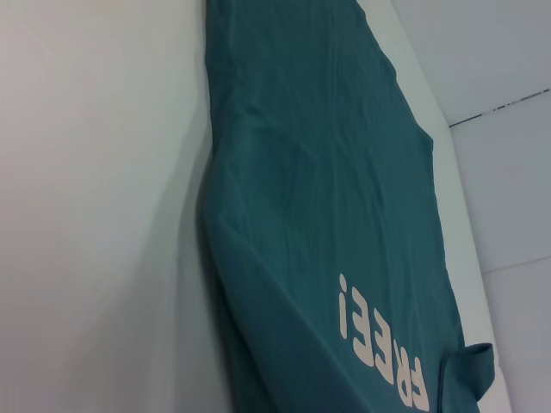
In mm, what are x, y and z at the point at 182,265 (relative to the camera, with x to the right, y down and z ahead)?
(-38, 24, 228)

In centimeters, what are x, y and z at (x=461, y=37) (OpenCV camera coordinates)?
(38.0, -34.3, 104.9)

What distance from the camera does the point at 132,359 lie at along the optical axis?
0.188 m

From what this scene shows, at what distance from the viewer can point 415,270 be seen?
0.570 m

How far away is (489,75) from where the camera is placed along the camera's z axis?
44.00 inches

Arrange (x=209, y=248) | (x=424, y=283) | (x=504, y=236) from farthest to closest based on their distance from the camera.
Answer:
(x=504, y=236) → (x=424, y=283) → (x=209, y=248)

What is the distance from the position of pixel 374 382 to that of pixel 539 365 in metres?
0.655

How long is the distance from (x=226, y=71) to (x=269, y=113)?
5.0cm

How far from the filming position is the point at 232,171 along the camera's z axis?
0.265 metres

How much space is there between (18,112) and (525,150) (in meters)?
1.112

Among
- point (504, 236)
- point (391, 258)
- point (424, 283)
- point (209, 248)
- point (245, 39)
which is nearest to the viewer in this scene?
point (209, 248)

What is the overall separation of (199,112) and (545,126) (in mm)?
1030

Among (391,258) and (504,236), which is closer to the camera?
(391,258)

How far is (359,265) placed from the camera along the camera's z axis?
1.373 ft

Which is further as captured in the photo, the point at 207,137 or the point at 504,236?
the point at 504,236

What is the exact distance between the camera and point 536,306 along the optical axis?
0.938 meters

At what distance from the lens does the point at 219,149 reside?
0.277 meters

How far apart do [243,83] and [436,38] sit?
33.62 inches

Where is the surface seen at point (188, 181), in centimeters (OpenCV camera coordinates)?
(-3.9, -1.3, 25.1)

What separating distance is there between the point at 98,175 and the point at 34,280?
0.051 metres

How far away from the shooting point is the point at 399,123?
724 mm

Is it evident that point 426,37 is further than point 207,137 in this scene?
Yes

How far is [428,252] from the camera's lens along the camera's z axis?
2.141 ft
